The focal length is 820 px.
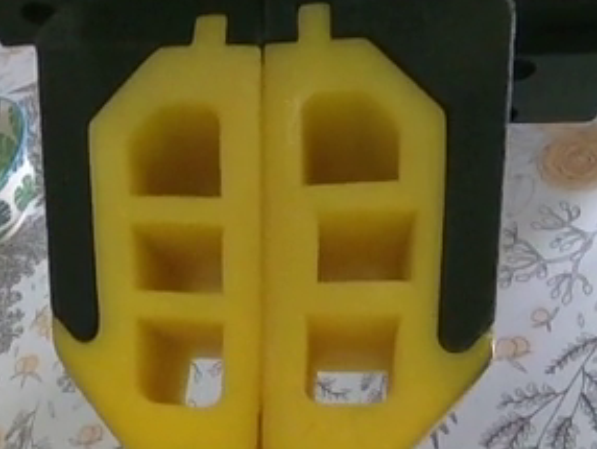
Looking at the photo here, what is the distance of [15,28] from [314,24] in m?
0.058

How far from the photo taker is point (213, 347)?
99mm

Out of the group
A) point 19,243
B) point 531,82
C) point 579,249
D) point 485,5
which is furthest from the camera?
point 19,243

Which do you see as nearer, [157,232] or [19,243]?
[157,232]

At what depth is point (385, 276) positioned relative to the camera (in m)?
0.101

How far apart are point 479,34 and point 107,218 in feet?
0.146

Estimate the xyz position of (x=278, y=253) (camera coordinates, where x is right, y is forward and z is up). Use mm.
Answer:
(-2, 91, -3)

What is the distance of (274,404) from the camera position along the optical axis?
0.091 m

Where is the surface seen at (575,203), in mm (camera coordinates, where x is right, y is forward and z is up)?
(124, 391, 8)

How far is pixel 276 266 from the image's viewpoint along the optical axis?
3.58 inches

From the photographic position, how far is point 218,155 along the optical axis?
0.323ft

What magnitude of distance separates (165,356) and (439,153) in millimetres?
40

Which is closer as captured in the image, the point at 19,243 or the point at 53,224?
the point at 53,224

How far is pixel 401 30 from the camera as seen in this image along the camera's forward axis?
0.090m

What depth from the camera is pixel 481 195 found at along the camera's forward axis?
90mm

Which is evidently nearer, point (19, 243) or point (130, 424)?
point (130, 424)

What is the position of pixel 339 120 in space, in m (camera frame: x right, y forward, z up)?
(0.004, 0.094, 0.012)

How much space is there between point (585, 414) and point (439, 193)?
0.873 feet

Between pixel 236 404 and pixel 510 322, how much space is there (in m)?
0.288

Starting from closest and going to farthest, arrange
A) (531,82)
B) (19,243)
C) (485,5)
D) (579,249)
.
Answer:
(485,5)
(531,82)
(579,249)
(19,243)

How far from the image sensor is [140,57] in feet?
0.303

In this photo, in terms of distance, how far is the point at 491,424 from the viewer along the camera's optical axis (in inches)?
13.15

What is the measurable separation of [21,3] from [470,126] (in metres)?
0.068
